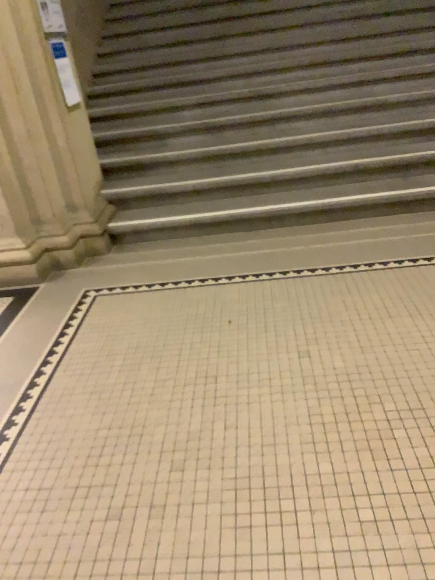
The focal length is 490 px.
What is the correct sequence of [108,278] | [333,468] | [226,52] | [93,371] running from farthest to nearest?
[226,52], [108,278], [93,371], [333,468]

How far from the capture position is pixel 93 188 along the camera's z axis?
11.4ft

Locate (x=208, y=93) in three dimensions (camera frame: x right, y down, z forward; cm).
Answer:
(-7, -172, 439)

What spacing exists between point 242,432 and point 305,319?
2.56 ft

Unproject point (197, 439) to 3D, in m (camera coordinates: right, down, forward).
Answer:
(-0.07, 0.56, 1.74)

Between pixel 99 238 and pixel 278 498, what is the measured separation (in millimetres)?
2429

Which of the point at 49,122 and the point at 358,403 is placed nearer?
the point at 358,403

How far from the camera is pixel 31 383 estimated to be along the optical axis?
2170 millimetres

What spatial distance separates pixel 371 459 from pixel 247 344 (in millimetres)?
815

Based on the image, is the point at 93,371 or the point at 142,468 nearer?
the point at 142,468

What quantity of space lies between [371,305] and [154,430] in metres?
1.21

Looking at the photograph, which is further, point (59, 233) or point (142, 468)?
point (59, 233)

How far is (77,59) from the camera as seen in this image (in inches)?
142

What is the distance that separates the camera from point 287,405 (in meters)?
1.84

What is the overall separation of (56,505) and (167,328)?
1038 millimetres

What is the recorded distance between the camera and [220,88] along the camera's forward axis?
174 inches

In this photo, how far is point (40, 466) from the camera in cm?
173

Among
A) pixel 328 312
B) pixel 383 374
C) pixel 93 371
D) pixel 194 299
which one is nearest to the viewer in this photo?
pixel 383 374

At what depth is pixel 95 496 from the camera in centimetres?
158

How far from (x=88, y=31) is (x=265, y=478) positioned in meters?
4.52

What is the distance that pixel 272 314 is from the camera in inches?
95.5

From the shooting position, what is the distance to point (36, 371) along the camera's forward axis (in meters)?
2.24

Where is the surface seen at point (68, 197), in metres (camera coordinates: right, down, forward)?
(-1.00, -0.58, 3.28)
